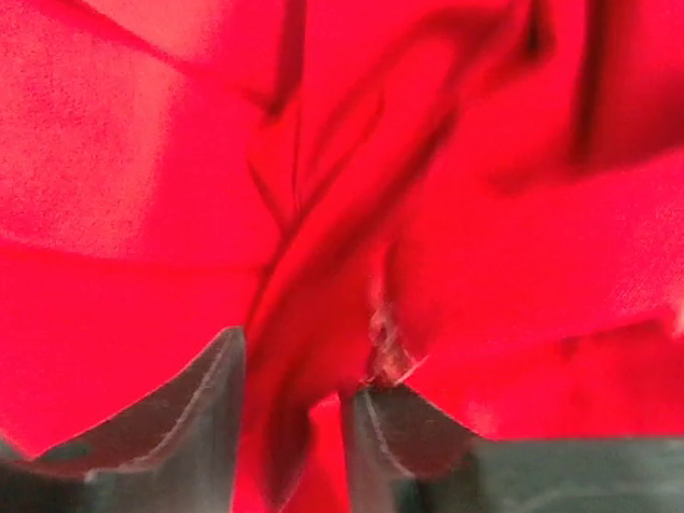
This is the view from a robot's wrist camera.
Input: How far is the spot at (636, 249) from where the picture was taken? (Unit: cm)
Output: About 13.3 centimetres.
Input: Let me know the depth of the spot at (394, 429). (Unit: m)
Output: About 0.082 metres.
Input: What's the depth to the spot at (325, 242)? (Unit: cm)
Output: About 15.3 centimetres.
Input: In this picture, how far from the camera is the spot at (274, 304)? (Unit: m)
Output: About 0.159 metres.
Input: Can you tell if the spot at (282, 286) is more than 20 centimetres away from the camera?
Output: No.
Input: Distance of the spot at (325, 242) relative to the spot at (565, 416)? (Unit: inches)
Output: About 2.9 inches.
